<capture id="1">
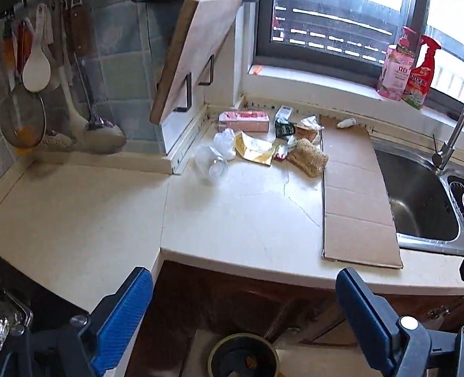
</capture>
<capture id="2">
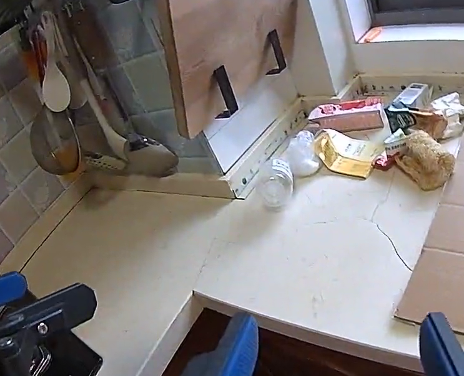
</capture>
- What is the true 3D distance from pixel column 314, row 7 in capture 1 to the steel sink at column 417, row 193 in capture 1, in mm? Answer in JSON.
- {"answer_mm": 723}
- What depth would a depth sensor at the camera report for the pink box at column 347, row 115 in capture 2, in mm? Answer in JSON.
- {"answer_mm": 652}
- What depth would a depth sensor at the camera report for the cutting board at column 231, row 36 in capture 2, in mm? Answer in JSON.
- {"answer_mm": 518}
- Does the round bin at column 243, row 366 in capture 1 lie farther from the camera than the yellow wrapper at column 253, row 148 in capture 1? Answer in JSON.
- {"answer": true}
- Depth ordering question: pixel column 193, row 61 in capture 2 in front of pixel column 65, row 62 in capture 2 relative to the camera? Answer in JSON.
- {"answer": true}
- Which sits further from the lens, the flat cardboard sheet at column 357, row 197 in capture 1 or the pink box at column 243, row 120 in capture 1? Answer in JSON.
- {"answer": "pink box"}
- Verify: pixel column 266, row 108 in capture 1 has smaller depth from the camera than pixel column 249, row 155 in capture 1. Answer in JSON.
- {"answer": false}
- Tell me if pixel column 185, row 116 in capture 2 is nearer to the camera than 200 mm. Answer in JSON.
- {"answer": false}
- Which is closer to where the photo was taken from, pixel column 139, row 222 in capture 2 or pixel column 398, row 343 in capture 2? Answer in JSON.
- {"answer": "pixel column 398, row 343 in capture 2"}
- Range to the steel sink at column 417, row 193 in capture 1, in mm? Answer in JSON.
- {"answer_mm": 673}
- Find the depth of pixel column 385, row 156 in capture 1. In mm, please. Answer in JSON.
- {"answer_mm": 670}
